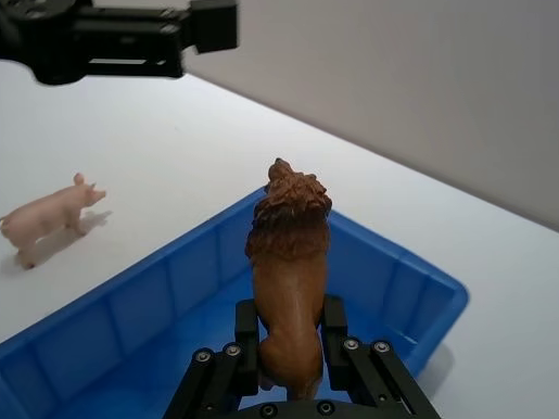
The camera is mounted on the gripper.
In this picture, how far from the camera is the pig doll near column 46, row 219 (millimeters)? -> 358 millimeters
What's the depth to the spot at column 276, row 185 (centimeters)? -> 16.9 centimeters
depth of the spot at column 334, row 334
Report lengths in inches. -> 6.1 inches
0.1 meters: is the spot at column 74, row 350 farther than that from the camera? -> yes
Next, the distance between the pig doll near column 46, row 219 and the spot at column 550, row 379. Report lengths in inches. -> 16.3 inches
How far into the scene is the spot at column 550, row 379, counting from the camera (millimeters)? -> 311 millimeters
